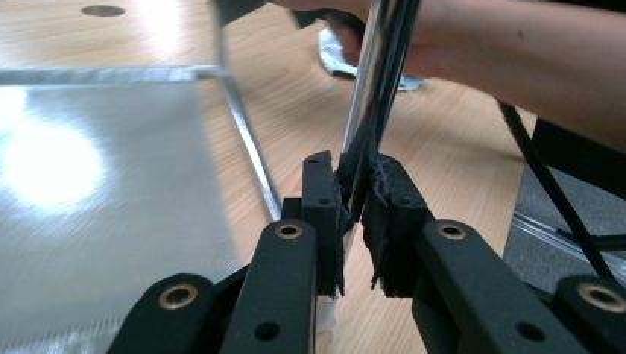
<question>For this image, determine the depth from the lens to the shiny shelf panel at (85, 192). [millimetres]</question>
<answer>189 millimetres, roughly.</answer>
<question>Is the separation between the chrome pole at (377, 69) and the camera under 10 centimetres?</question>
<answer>yes</answer>
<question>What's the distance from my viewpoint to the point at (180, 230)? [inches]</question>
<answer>The camera is 7.0 inches from the point at (180, 230).</answer>
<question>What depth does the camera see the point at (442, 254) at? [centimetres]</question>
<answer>About 6.6 centimetres from the camera.</answer>
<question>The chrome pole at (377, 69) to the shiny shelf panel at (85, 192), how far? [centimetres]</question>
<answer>That's roughly 18.7 centimetres.</answer>
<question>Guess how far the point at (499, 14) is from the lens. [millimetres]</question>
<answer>Looks like 214 millimetres.</answer>
